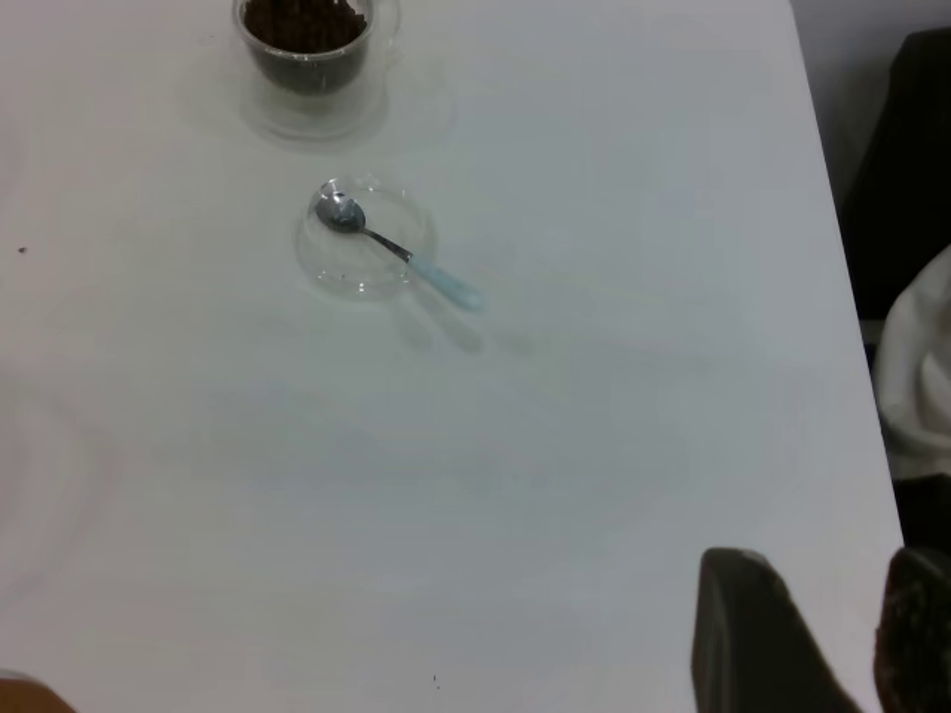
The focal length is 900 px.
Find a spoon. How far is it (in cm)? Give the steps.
Position in the image: (338, 211)
Edges: (321, 198), (474, 311)
Span in pixels = √((474 - 321)² + (311 - 198)²) = 190 px
Real span ≈ 12.7 cm
Distance from the camera = focal length · real span / span in pixels = 900 · 12.7 / 190 = 60.2 cm
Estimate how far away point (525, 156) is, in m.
0.620
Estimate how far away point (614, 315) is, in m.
0.557
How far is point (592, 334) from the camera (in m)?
0.549
